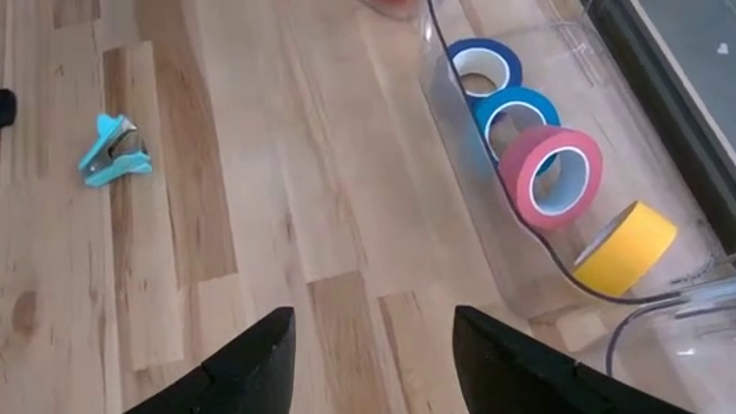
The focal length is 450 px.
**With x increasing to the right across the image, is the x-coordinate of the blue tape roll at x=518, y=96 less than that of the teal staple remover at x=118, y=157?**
no

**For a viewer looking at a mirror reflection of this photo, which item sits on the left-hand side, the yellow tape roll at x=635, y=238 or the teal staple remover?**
the yellow tape roll

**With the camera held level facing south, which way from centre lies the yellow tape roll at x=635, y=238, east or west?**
west

